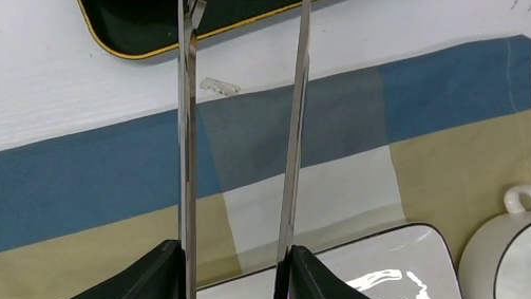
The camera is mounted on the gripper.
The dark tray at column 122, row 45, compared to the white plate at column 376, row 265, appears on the left side in the image.
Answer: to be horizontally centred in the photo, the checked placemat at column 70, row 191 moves right.
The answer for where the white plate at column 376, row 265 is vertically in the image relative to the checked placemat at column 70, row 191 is down.
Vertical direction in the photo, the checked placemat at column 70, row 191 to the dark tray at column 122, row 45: up.
